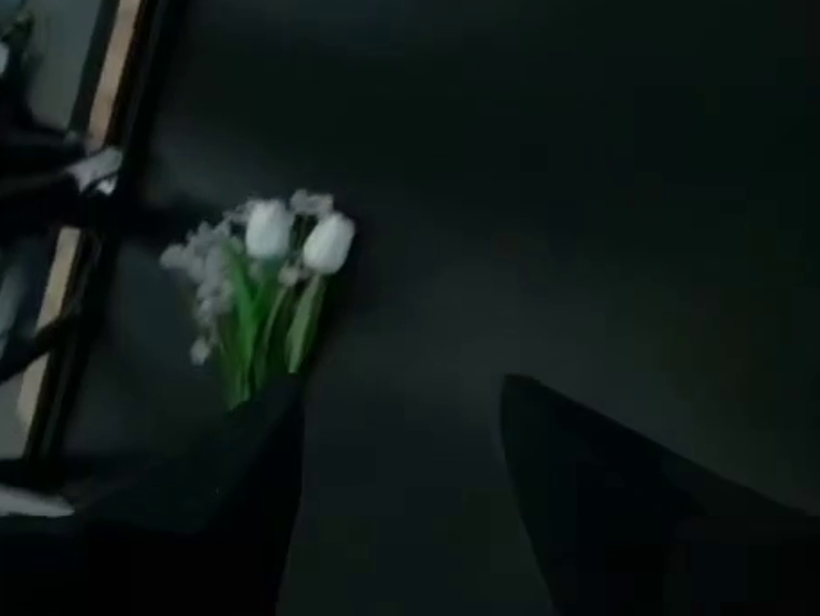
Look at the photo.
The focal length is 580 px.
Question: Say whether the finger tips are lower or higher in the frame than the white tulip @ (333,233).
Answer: Lower.

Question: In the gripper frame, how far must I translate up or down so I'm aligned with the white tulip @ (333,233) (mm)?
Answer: 58 mm down.

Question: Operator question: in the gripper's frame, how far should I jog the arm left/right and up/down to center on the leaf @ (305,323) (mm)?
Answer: 49 mm left; 130 mm down.

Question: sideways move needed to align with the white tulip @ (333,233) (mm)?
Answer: 25 mm left.

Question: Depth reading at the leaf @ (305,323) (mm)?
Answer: 471 mm.

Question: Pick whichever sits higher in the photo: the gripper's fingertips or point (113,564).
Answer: The gripper's fingertips.

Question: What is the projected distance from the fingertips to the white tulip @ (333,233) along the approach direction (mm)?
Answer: 344 mm.

